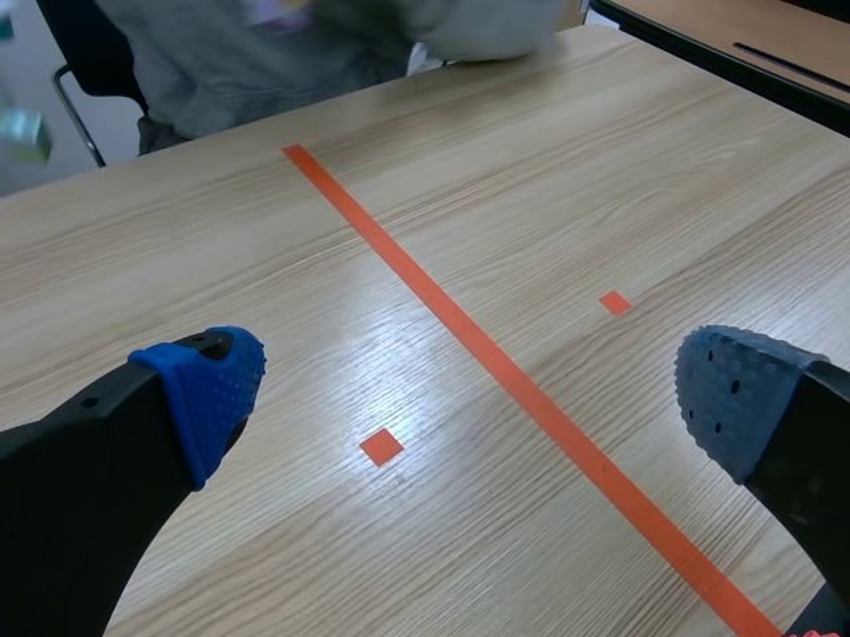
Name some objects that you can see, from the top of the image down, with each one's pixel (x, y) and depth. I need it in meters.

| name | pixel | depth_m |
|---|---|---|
| orange tape square | [614, 301] | 0.386 |
| orange tape square | [381, 447] | 0.310 |
| orange tape strip | [712, 585] | 0.270 |

